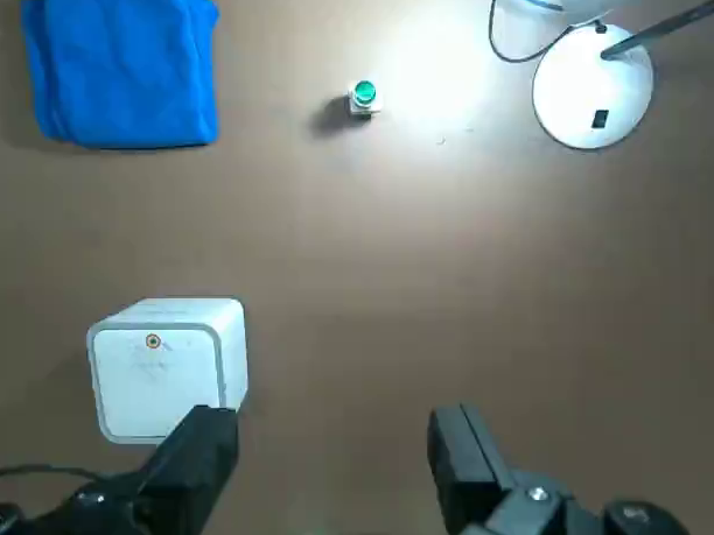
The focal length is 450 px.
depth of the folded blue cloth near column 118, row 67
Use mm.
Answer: Estimated at 517 millimetres.
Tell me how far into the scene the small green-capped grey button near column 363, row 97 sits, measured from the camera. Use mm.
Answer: The depth is 471 millimetres.
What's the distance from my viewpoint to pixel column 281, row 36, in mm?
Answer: It's about 534 millimetres away.
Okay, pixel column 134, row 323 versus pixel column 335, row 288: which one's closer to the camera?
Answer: Pixel column 134, row 323 is closer to the camera.
